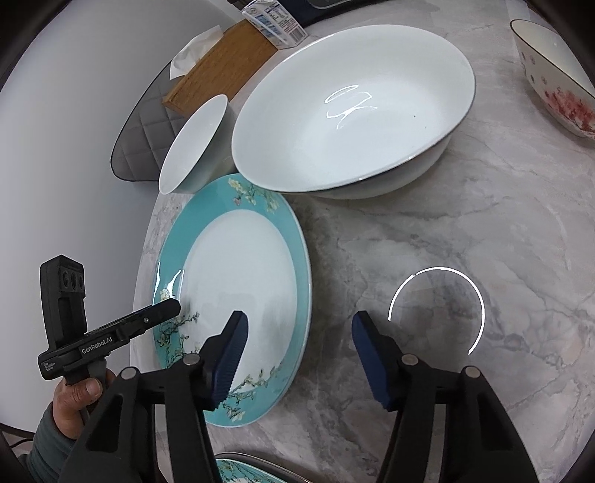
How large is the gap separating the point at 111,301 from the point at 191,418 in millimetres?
870

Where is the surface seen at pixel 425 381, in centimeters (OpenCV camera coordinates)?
(4.2, 4.1, 5.9)

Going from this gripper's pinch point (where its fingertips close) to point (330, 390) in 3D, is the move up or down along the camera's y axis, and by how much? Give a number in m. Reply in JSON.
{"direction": "down", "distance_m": 0.050}

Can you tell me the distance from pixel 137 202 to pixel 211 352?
2.819 feet

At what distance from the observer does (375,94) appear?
15.2 cm

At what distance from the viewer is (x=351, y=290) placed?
0.14 m

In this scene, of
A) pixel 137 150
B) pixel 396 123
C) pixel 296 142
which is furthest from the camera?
pixel 137 150

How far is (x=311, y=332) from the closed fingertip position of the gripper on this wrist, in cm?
2.3

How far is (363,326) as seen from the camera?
0.315ft

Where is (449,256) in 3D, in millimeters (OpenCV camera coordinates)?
(85, -1, 109)

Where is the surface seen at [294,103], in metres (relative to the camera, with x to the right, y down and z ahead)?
(-0.004, -0.138, 0.172)

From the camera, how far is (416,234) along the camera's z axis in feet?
0.40

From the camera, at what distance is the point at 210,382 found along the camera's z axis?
67 millimetres

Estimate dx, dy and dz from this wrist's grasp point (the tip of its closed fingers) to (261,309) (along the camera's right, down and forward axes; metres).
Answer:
(-0.027, 0.000, 0.025)

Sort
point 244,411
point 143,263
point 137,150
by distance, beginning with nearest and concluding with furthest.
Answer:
1. point 244,411
2. point 143,263
3. point 137,150

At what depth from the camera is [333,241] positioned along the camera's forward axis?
0.15 m

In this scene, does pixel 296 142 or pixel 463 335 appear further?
pixel 296 142

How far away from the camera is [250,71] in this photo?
0.30 m

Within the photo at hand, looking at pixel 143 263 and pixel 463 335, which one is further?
pixel 143 263

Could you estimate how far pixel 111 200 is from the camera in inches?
23.19

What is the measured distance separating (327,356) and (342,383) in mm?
21

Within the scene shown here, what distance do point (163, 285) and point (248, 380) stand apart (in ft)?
0.50

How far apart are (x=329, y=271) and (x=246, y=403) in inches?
4.09

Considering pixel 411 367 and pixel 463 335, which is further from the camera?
pixel 463 335

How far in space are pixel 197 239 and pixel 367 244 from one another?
0.17m

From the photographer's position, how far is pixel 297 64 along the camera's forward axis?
0.509 feet

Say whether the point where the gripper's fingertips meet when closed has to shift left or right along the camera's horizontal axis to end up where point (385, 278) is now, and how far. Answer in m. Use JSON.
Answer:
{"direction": "right", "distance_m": 0.050}
